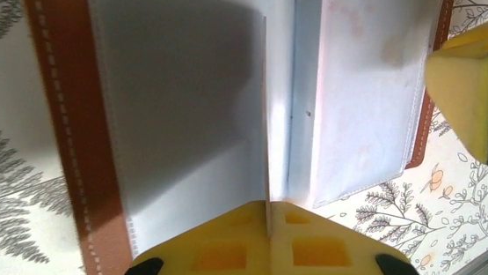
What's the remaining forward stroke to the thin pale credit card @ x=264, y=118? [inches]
About 1.3 in along the axis.
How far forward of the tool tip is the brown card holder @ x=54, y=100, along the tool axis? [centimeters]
Close to 1.5 cm.
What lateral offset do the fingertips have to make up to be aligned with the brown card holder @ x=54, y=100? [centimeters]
Roughly 6.0 cm to the left.
